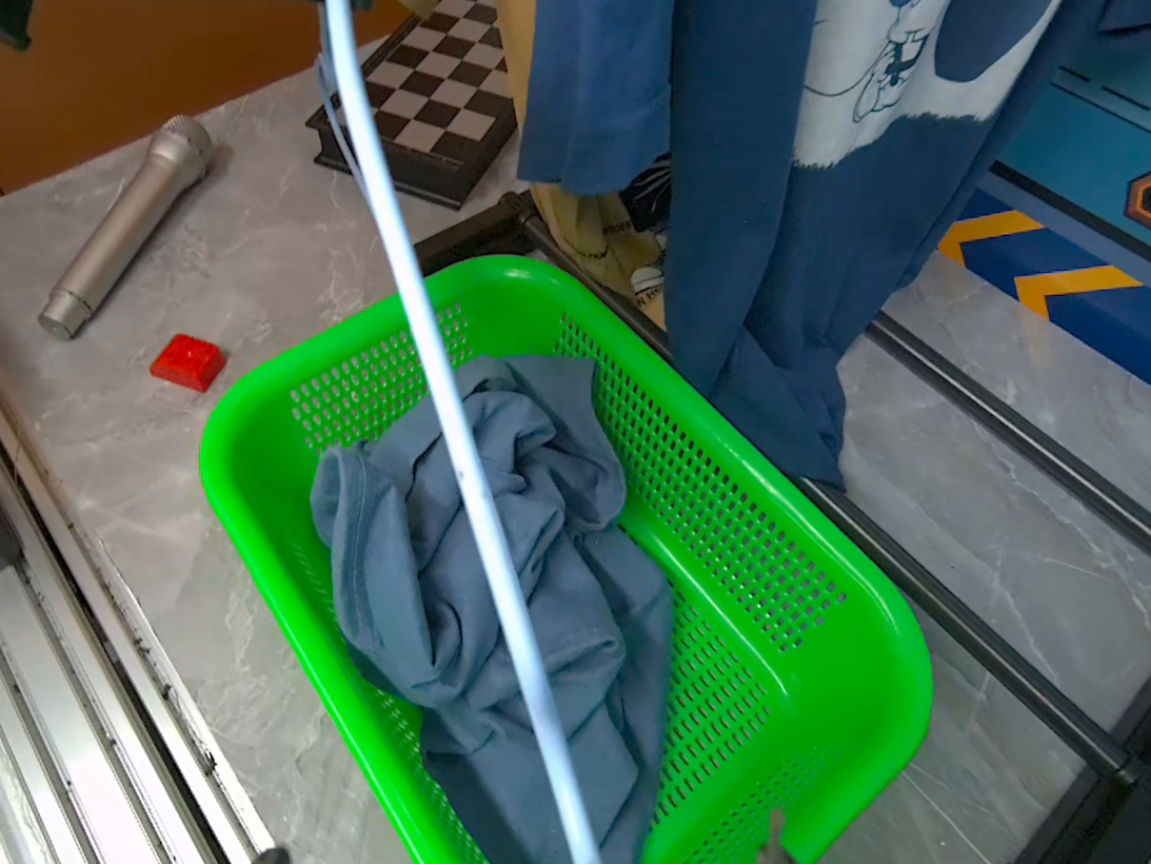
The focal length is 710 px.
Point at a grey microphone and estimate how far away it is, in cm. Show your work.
Position in the image: (176, 160)
Opposite edges: (42, 326), (201, 127)
Apparent span = sqrt((201 - 42)^2 + (326 - 127)^2) = 255 px
Physical span: about 22.7 cm
Depth = focal length * physical span / apparent span = 710 * 22.7 / 255 = 63.2 cm
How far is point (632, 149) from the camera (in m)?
0.277
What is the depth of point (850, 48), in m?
0.348
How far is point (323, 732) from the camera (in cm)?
42.1
